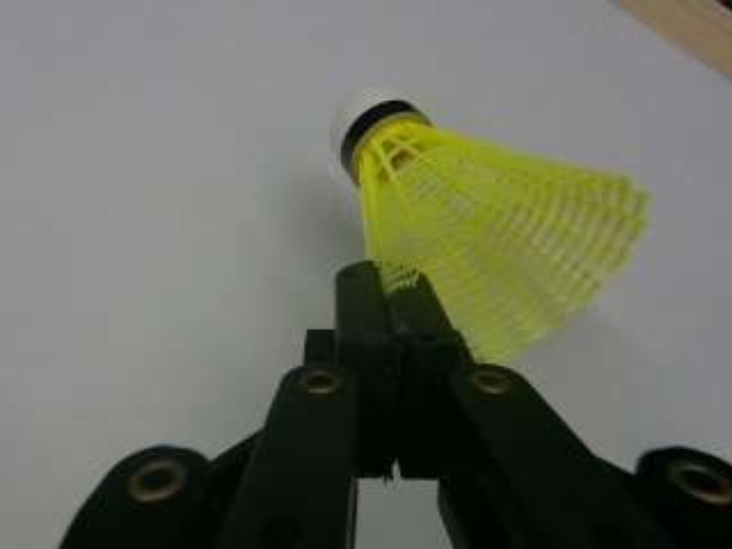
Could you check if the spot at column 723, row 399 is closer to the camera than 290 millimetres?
Yep
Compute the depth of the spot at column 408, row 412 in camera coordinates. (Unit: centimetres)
About 7.9 centimetres from the camera.
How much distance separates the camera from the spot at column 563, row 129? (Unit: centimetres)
It's 20.6 centimetres away.
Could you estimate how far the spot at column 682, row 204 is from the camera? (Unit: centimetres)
It's roughly 19.6 centimetres from the lens.
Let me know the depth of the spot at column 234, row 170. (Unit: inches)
About 6.8 inches.
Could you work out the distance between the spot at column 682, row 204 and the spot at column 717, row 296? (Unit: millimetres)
It's about 38 millimetres.
